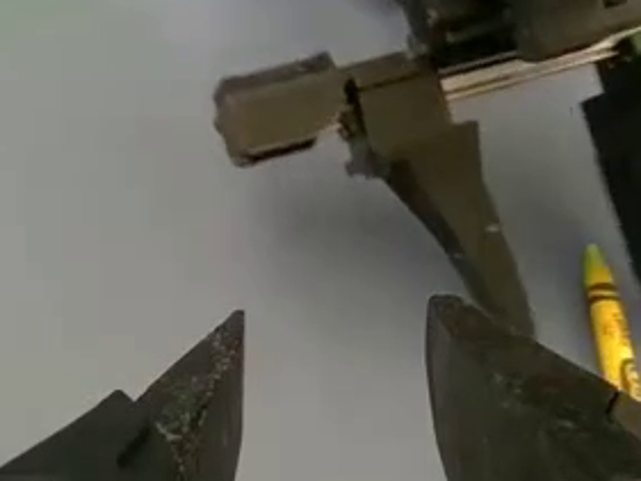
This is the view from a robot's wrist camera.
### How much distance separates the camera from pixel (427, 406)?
21.6 centimeters

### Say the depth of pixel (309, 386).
21.9 centimeters

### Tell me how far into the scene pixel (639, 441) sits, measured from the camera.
6.7 centimeters

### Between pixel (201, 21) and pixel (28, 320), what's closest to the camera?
pixel (28, 320)

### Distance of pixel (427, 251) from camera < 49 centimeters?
yes

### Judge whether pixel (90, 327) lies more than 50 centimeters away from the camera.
no

